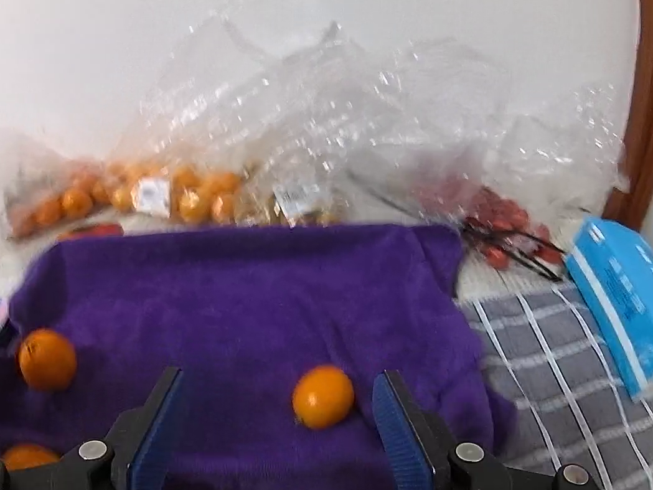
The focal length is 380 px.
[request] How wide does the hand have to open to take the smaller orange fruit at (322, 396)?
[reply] It's about 3.6 cm across.
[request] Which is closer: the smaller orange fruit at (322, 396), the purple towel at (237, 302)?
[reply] It's the smaller orange fruit.
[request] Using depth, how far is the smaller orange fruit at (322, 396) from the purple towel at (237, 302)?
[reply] Roughly 12.0 cm.
